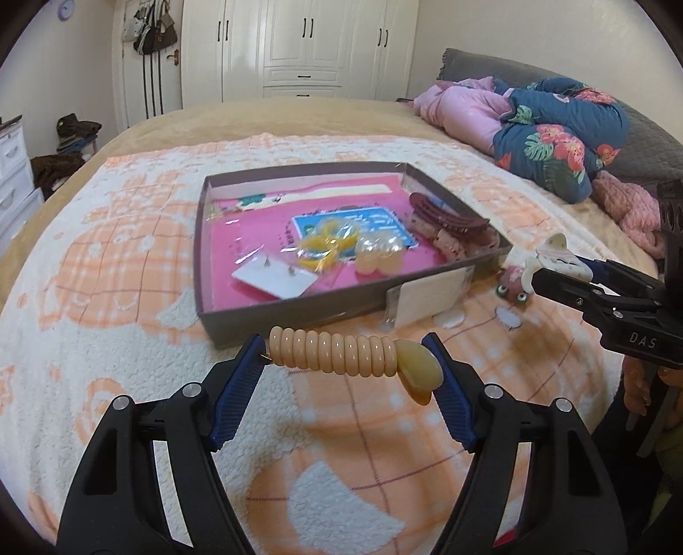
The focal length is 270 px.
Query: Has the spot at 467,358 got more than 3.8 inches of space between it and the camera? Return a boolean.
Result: True
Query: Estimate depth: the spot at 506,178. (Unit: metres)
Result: ~0.537 metres.
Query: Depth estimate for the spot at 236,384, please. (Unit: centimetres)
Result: ~8.0 centimetres.
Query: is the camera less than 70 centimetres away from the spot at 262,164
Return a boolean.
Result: True
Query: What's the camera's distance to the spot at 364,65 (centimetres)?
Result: ~210.0 centimetres.
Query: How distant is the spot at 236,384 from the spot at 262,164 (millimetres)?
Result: ~417 millimetres.
